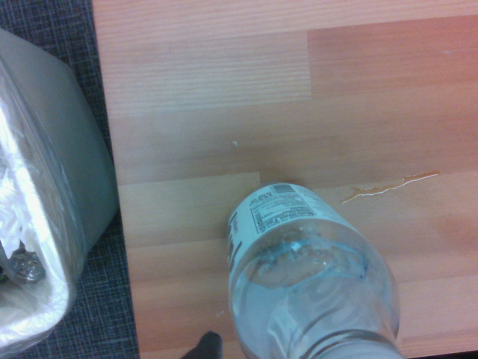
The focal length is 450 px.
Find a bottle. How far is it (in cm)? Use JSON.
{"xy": [312, 289], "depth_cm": 14.4}
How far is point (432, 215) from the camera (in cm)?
30.9
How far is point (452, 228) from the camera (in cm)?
31.0
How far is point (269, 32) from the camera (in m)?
0.290
